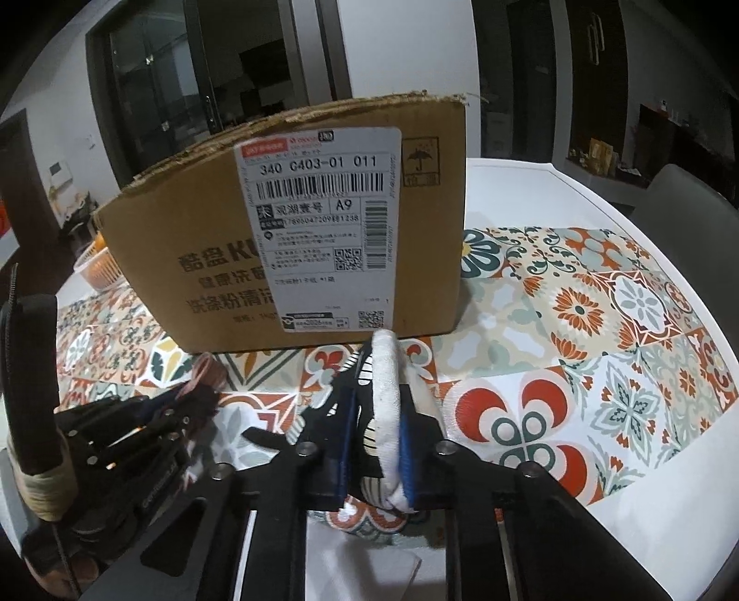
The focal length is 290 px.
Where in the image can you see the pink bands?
(208, 370)

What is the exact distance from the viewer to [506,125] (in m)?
2.46

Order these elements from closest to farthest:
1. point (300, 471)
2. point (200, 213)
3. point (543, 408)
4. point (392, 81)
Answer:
point (300, 471), point (200, 213), point (543, 408), point (392, 81)

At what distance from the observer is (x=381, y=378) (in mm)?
111

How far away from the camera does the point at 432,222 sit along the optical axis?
0.13 meters

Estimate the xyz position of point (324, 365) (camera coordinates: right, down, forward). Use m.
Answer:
(-0.034, 0.033, 0.193)

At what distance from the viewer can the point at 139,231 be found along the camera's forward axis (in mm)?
121

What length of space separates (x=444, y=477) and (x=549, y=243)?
29.0cm

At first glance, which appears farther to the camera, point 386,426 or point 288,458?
point 386,426

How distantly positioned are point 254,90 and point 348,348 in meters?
3.81

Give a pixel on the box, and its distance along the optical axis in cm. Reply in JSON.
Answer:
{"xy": [295, 241], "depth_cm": 13.7}

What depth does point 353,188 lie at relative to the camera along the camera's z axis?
118 mm

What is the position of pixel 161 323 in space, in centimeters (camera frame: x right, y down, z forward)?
(-16.8, 0.4, 18.0)

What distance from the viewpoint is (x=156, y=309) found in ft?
0.55

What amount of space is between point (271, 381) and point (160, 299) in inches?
4.00

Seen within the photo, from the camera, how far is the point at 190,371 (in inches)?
7.93

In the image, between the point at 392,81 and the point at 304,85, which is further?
the point at 304,85

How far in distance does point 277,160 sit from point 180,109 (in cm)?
172.7

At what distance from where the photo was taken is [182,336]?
0.19m
